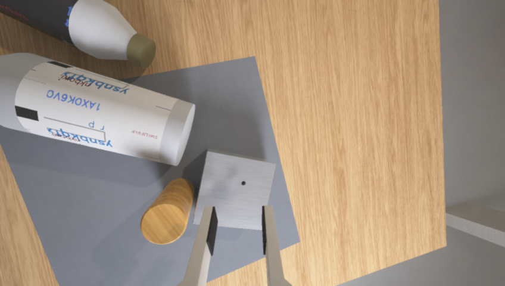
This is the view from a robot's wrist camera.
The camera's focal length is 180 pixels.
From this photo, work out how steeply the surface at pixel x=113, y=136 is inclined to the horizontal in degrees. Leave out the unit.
28

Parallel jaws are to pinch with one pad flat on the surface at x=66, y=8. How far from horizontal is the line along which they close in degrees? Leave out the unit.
84

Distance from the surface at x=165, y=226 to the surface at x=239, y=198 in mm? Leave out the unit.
81

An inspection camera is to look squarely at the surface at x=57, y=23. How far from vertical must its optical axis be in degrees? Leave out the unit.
39

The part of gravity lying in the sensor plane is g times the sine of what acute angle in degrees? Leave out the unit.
14

